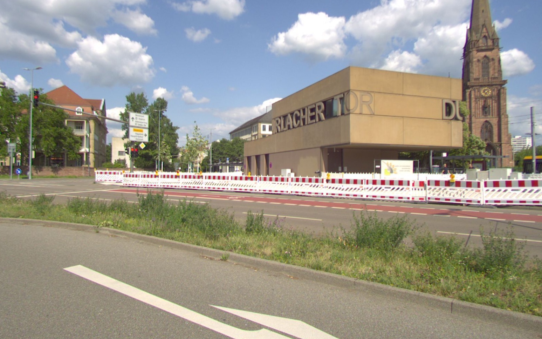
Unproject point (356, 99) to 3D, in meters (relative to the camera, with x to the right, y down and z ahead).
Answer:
(5.26, -4.26, 22.00)

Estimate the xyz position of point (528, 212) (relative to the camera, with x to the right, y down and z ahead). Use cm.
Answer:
(868, 143, 1254)

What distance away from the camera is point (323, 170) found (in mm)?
25058

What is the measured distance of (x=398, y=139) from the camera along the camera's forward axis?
23150 millimetres

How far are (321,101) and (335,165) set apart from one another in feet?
15.2

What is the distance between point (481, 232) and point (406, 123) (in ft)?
51.8

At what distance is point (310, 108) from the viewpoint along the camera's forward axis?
26.6 m

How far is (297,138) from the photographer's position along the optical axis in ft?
93.2

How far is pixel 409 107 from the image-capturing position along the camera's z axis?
2346cm

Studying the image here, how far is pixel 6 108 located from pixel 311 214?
80.3m

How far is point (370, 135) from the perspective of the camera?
22354 millimetres

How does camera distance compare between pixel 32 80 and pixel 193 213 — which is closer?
pixel 193 213

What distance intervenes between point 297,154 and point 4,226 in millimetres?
22122

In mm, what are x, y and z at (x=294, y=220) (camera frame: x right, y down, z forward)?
(677, 1480, 10549)

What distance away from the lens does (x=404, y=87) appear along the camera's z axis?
23360 millimetres

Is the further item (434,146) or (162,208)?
(434,146)

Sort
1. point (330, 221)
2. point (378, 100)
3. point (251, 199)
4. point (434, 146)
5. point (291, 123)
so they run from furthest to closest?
1. point (291, 123)
2. point (434, 146)
3. point (378, 100)
4. point (251, 199)
5. point (330, 221)

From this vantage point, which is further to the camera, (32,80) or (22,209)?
(32,80)

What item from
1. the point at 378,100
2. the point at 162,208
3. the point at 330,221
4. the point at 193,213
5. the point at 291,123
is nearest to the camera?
the point at 193,213

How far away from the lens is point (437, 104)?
24.4 metres

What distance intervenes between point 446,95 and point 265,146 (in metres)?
16.7

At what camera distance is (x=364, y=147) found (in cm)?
2385

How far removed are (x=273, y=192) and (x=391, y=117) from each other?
30.1 ft
